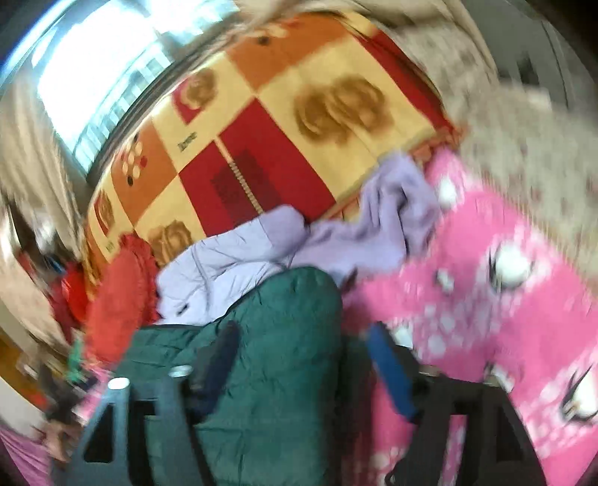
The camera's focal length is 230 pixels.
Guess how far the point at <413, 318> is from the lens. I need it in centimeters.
21.5 cm
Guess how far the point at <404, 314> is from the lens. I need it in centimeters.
22.5 cm
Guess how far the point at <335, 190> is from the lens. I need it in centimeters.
38.5 cm
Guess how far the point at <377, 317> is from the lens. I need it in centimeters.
24.4 cm
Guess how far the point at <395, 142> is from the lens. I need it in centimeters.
33.0 cm
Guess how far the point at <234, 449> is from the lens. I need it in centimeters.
11.5 cm
